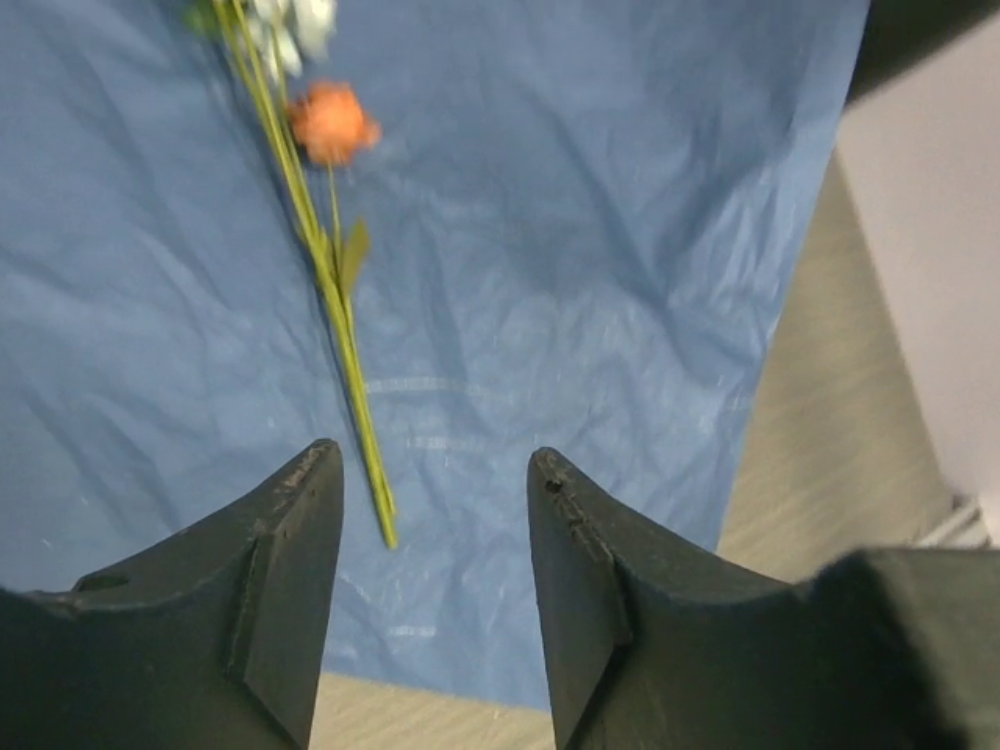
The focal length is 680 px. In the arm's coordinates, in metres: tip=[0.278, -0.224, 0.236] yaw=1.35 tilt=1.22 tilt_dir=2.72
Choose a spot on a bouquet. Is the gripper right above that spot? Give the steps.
Bouquet: at (271, 32)
Spot straight below the gripper: (228, 527)
Error right in the picture ≈ -0.010 m (measured parallel to the ground, though from here the point appears right of the landing spot)
Error up in the picture ≈ 0.256 m
Picture right, in the arm's axes = (cos(yaw), sin(yaw)) = (cos(1.35), sin(1.35)) = (0.219, 0.976)
Picture up, in the arm's axes = (-sin(yaw), cos(yaw)) = (-0.976, 0.219)
Move = error right * picture right + error up * picture up = -0.010 * (0.219, 0.976) + 0.256 * (-0.976, 0.219) = (-0.252, 0.046) m
Goal = tip + move = (0.278, -0.224) + (-0.252, 0.046) = (0.026, -0.178) m
Length of the move = sqrt((-0.252)^2 + 0.046^2) = 0.256 m
Lined up (within 0.02 m)? 0.256 >= 0.02, so no
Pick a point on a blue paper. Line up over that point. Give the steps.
Blue paper: at (60, 374)
Spot straight below the gripper: (228, 527)
Error right in the picture ≈ -0.081 m
Error up in the picture ≈ 0.063 m
Picture right, in the arm's axes = (cos(yaw), sin(yaw)) = (cos(1.35), sin(1.35)) = (0.219, 0.976)
Picture up, in the arm's axes = (-sin(yaw), cos(yaw)) = (-0.976, 0.219)
Move = error right * picture right + error up * picture up = -0.081 * (0.219, 0.976) + 0.063 * (-0.976, 0.219) = (-0.079, -0.065) m
Goal = tip + move = (0.278, -0.224) + (-0.079, -0.065) = (0.199, -0.289) m
Length of the move = sqrt((-0.079)^2 + (-0.065)^2) = 0.102 m
Already lined up (within 0.02 m)? 0.102 >= 0.02, so no
